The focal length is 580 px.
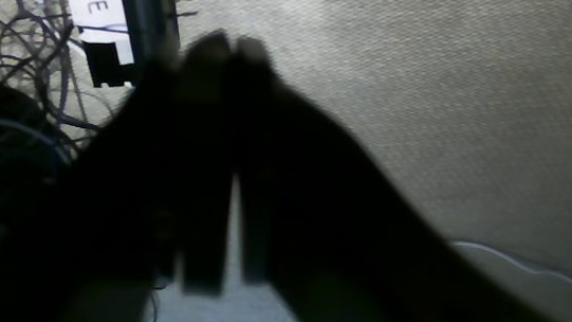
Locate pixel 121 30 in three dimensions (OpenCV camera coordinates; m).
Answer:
(-0.191, -0.150, 0.639)

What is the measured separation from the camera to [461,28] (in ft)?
2.478

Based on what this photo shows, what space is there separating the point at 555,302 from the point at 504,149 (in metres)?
0.464

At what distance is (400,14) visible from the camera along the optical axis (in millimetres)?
732

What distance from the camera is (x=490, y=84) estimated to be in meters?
0.825

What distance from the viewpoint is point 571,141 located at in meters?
0.915

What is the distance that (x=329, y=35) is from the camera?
2.450 ft

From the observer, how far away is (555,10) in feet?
2.457

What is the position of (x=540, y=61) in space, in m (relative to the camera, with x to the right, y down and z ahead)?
(0.334, -0.134, 0.805)

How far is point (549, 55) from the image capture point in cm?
79.8

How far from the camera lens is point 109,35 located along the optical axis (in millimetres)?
643

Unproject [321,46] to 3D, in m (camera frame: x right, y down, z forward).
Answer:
(0.044, -0.151, 0.757)

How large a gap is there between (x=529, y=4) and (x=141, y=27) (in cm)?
47.5

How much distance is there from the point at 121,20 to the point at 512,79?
1.737ft

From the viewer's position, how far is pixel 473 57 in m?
0.790
